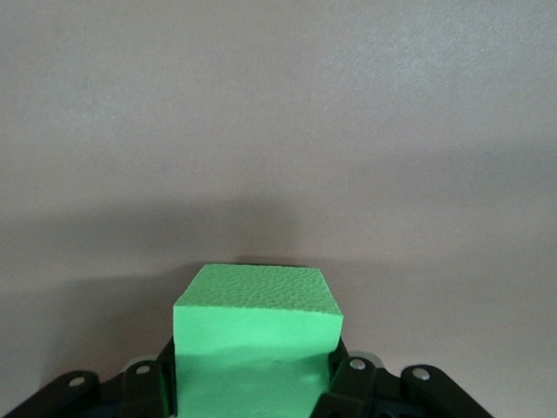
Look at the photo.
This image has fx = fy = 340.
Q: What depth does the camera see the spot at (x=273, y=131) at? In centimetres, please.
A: 18.1 cm.
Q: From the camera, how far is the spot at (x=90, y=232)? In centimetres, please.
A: 19.7 cm.
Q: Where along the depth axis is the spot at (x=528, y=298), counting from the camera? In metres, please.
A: 0.193 m.
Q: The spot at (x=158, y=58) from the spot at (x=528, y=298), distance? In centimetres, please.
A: 24.6 cm.
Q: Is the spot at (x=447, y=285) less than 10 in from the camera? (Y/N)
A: Y.
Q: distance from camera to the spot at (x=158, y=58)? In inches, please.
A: 6.9 in.
